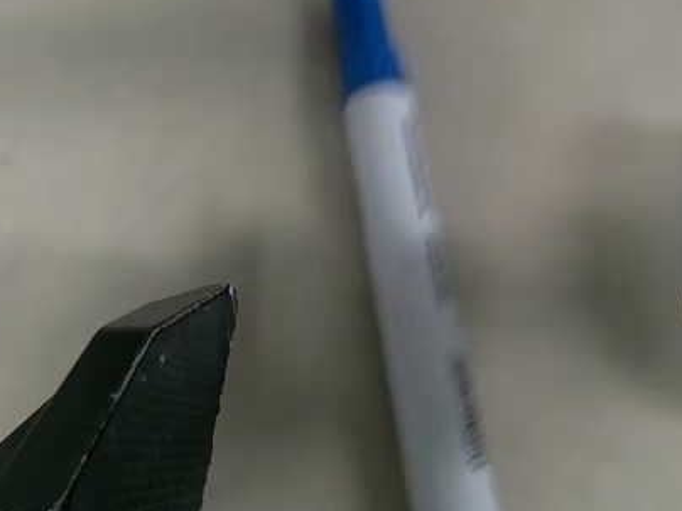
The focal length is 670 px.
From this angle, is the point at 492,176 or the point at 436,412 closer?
the point at 436,412

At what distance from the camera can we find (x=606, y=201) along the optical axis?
4.83 inches

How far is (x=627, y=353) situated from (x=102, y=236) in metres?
0.091

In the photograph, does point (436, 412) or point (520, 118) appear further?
point (520, 118)

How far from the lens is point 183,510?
83 millimetres

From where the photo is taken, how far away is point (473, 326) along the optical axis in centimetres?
11.4

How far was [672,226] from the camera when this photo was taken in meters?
0.122

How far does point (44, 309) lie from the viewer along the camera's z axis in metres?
0.108

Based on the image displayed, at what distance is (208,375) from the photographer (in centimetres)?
9.4

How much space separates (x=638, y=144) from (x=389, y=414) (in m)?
0.073

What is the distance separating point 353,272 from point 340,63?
38mm

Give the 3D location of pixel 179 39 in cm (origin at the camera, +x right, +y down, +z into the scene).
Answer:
(-2.9, -4.0, 12.5)

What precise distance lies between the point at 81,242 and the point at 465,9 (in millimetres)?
85

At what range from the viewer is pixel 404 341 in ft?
0.337

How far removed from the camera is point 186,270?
11.2cm

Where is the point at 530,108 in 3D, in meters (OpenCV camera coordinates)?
(0.037, -0.029, 0.127)

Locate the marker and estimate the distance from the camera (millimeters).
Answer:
(422, 348), 101 millimeters
